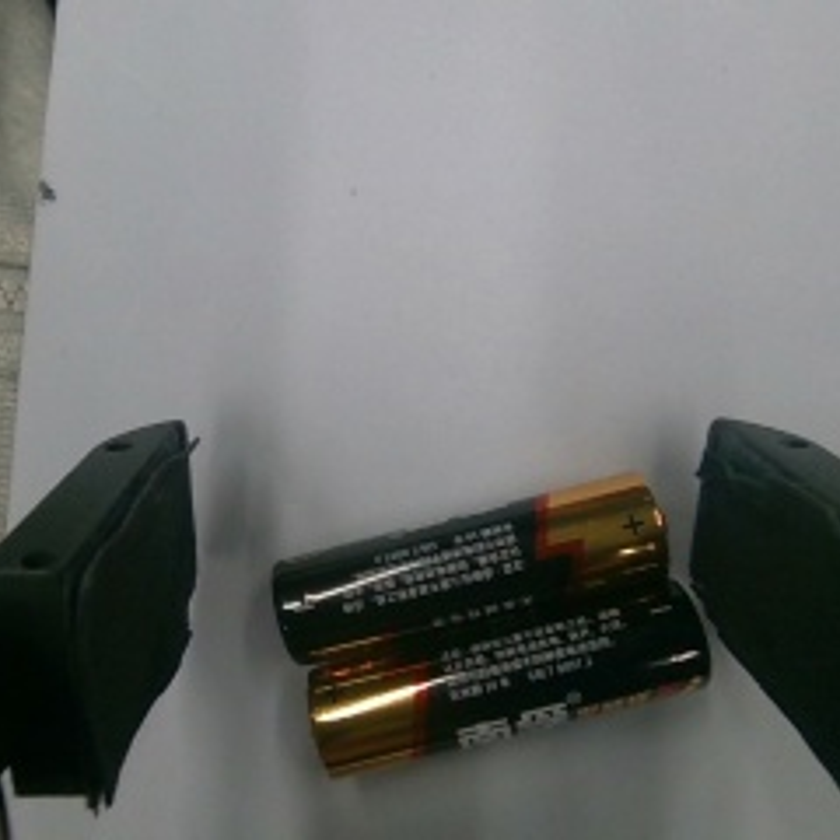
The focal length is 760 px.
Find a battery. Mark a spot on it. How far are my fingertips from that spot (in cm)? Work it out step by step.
Where the fingertips would meet: pixel (437, 464), depth ≈ 11.2 cm
Battery: pixel (572, 540), depth ≈ 9.2 cm
Ahead = object depth - fingertip depth = 9.2 - 11.2 = -2.0 cm
Right of the fingertips ≈ 1.5 cm
Down from the fingertips ≈ 0.8 cm
Distance = √(ahead² + right² + down²) = √((-2.0)² + 1.5² + 0.8²) = 2.6 cm
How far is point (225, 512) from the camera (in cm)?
10.9
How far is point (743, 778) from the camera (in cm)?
10.1
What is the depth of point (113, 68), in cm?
11.6
